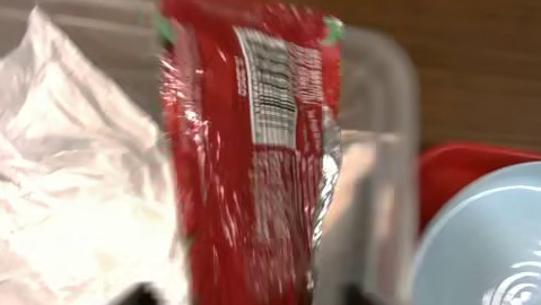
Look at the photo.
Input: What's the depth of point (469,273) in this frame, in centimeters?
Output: around 23.4 centimeters
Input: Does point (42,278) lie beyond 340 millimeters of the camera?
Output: no
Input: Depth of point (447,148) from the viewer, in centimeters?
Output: around 23.1 centimeters
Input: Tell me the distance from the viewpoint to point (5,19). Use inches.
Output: around 8.5 inches
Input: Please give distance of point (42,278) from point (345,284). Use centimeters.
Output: around 17.1 centimeters
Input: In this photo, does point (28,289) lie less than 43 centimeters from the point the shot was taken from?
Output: yes
